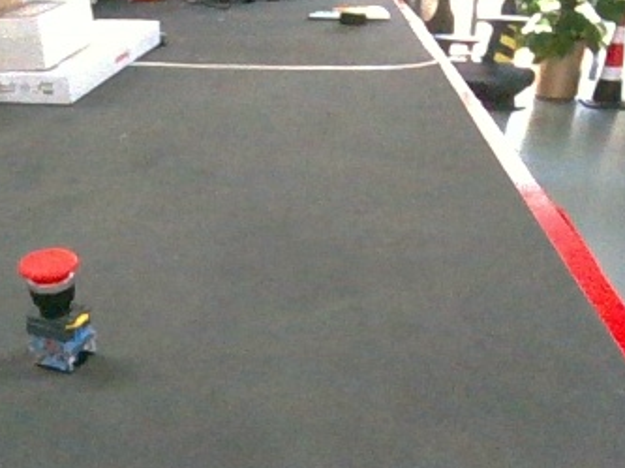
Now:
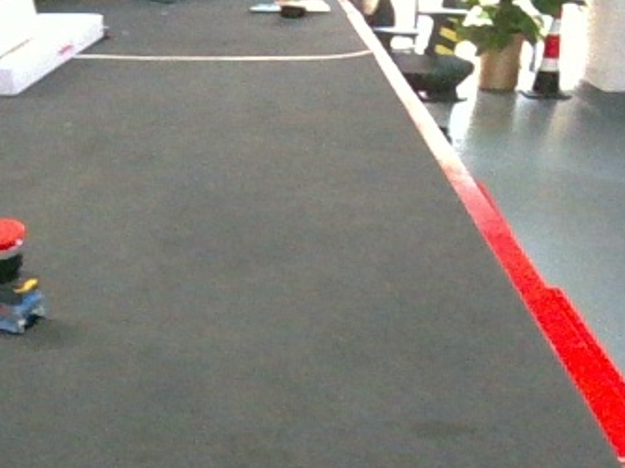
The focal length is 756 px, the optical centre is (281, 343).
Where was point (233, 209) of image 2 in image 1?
[296, 233]
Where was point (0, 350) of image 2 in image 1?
[48, 390]
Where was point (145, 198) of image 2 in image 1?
[202, 218]
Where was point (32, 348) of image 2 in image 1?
[82, 389]
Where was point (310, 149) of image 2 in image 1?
[376, 167]
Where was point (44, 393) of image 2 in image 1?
[93, 444]
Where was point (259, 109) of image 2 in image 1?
[321, 123]
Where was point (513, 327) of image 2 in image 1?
[610, 381]
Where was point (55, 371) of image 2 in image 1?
[106, 417]
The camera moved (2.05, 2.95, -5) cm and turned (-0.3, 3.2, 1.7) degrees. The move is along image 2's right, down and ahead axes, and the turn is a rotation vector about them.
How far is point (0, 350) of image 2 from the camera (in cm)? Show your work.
Same point in image 1: (48, 390)
Lens distortion: small
With the camera's turn undone = (48, 390) rotated by (0.3, -3.2, -1.7) degrees = (2, 395)
Shift in y = 395 - 350 = 45 px
Pixels from centre = 395 - 343 = 52 px
Depth = (focal length * move down - pixels from centre * move ahead) / shift = (756 * 2.95 - 52 * (-5)) / 45 = (2230.2 - (-260)) / 45 = 2490.2 / 45 = 55.3 cm
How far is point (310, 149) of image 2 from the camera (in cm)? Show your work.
Same point in image 1: (376, 167)
Lens distortion: small
With the camera's turn undone = (376, 167) rotated by (0.3, -3.2, -1.7) degrees = (328, 162)
Shift in x = 328 - 310 = 18 px
Pixels from centre = 328 - 281 = 47 px
Depth = (focal length * move right - pixels from centre * move ahead) / shift = (756 * 2.05 - 47 * (-5)) / 18 = (1549.8 - (-235)) / 18 = 1784.8 / 18 = 99.2 cm
